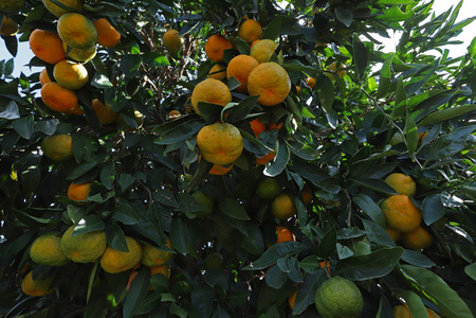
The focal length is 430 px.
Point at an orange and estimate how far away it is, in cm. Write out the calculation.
Location: (220, 143)
Edges: (197, 139), (242, 146)
Size in the image = sqrt((242 - 197)^2 + (146 - 139)^2) = 46 px
Actual size ≈ 6.2 cm
Distance = focal length * actual size / size in the image = 430 * 6.2 / 46 = 58.0 cm
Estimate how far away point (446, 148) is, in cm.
69.1
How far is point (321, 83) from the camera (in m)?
0.76
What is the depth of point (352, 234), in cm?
63.4
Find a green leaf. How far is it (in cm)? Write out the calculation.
Location: (369, 264)
Edges: (335, 274), (401, 255)
Size in the image = sqrt((401 - 335)^2 + (274 - 255)^2) = 69 px
Actual size ≈ 9.0 cm
Distance = focal length * actual size / size in the image = 430 * 9.0 / 69 = 56.1 cm
